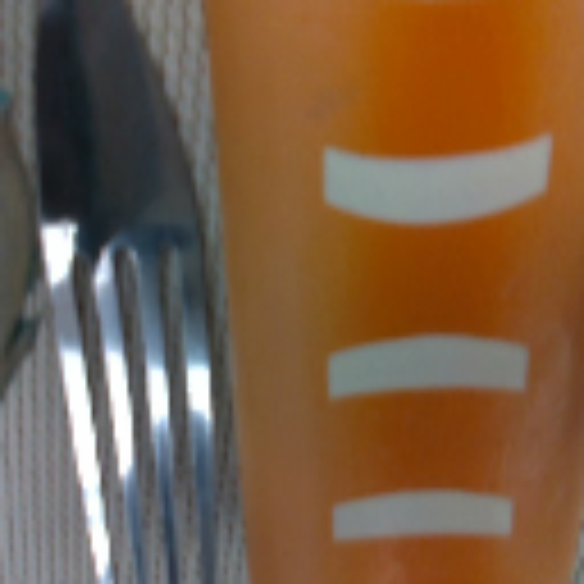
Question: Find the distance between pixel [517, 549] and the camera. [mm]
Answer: 64 mm

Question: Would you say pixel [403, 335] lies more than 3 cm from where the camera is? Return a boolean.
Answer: true

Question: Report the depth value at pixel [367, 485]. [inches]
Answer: 2.4 in

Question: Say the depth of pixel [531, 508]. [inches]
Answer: 2.5 in

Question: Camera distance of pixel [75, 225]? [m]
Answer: 0.100 m

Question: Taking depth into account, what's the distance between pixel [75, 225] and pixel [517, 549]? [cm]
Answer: 8.0 cm

